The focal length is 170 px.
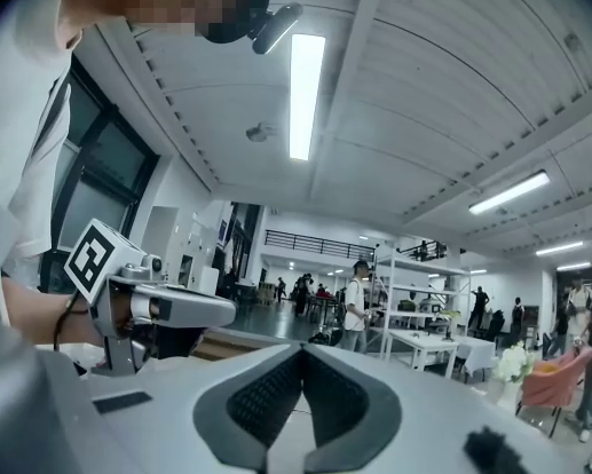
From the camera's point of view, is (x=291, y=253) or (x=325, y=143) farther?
(x=291, y=253)

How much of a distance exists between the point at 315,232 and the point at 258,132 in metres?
3.585

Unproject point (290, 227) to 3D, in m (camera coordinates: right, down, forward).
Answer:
(-0.164, -0.281, 4.956)

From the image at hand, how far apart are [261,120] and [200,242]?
70.87 inches

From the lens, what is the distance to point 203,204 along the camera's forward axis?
307.3 centimetres

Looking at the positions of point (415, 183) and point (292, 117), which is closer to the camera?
point (292, 117)

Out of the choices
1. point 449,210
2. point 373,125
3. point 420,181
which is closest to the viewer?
point 373,125

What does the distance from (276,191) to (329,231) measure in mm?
2142

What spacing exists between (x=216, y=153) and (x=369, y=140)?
215.9cm

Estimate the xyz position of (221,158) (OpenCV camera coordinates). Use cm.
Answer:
(-118.0, -126.2, 257.4)

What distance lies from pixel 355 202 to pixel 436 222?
1.947m

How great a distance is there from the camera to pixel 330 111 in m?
1.374

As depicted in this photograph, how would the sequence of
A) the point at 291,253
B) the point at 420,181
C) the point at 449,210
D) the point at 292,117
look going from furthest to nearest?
the point at 291,253
the point at 449,210
the point at 420,181
the point at 292,117

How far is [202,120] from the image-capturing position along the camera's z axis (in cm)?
185.9

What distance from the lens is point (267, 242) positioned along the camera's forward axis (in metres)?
4.782

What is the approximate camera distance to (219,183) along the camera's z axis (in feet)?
10.966

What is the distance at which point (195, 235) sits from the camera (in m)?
2.228

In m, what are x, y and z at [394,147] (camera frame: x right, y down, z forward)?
(1.155, -1.110, 1.802)

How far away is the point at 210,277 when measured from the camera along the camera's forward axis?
106.13 inches

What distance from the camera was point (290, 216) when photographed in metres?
4.886

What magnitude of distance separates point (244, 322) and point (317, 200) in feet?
9.557

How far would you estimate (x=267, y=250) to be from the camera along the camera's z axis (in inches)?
186.17

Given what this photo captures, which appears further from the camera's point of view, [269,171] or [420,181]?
[269,171]
